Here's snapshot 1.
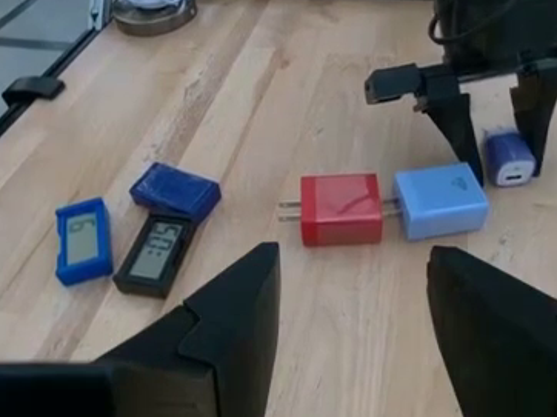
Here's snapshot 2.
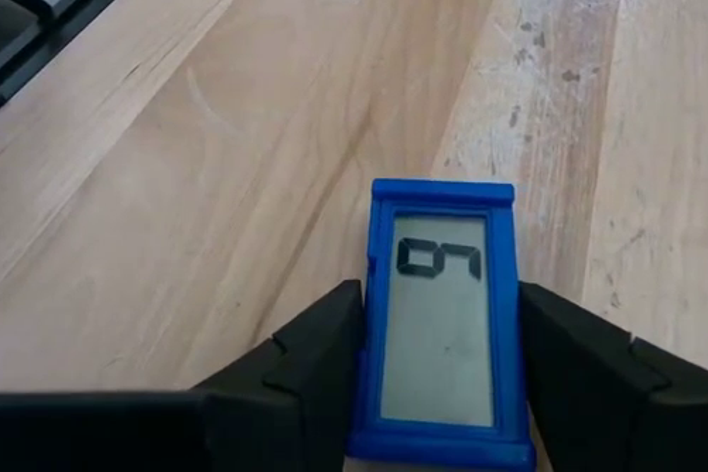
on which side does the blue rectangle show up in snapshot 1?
left
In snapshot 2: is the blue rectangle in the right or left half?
right
